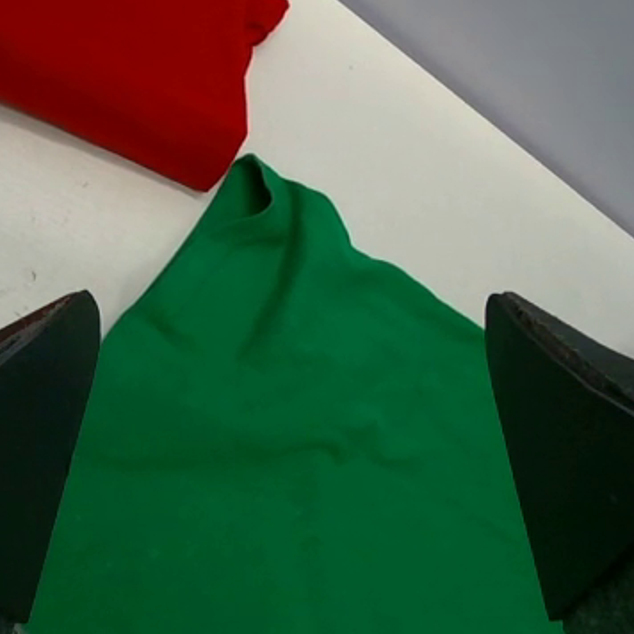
Question: Lateral shift needed to align the end effector with the red t-shirt located at (100, 2)?
Answer: left by 10.5 centimeters

Question: fingertips—the green t-shirt located at (291, 474) distance?
Answer: 21.6 centimeters

Question: Along the approach axis only, how far from the fingertips to the red t-shirt located at (100, 2)?
Answer: 21.9 centimeters

